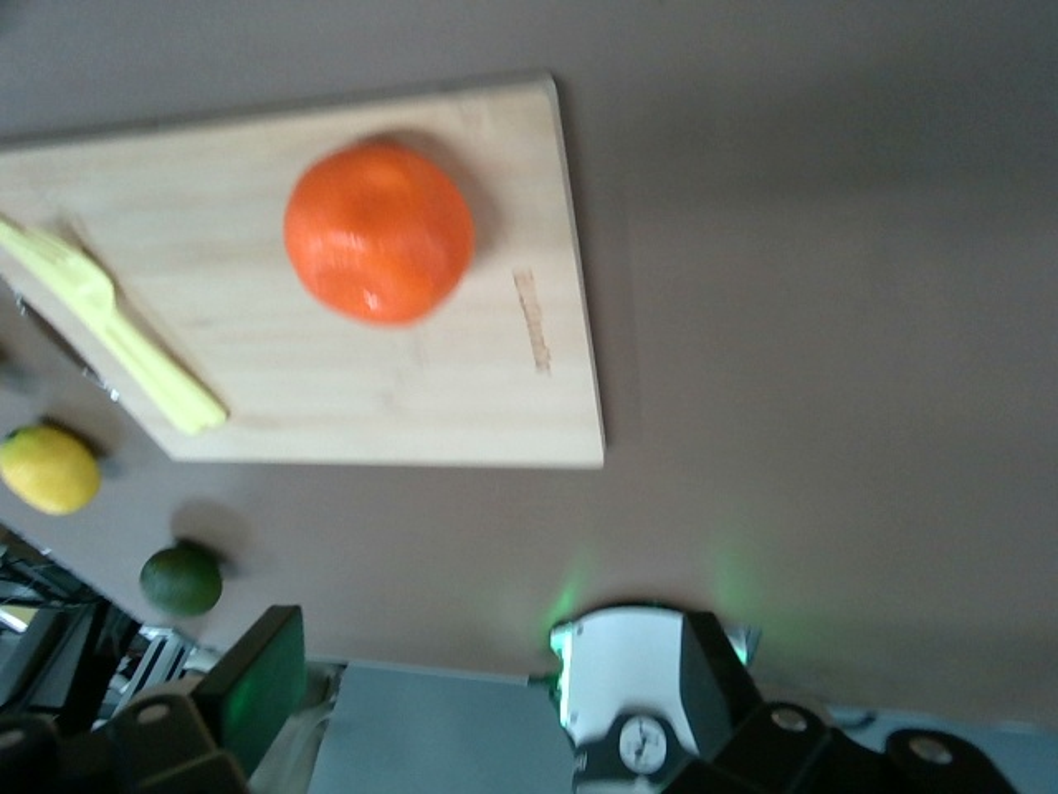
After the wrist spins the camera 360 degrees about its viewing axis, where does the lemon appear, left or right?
left

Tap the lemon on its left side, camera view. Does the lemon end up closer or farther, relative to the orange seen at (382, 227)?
closer

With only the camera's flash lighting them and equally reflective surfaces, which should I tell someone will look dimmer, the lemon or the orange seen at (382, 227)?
the lemon

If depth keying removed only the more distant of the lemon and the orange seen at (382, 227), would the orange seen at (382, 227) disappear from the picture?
no

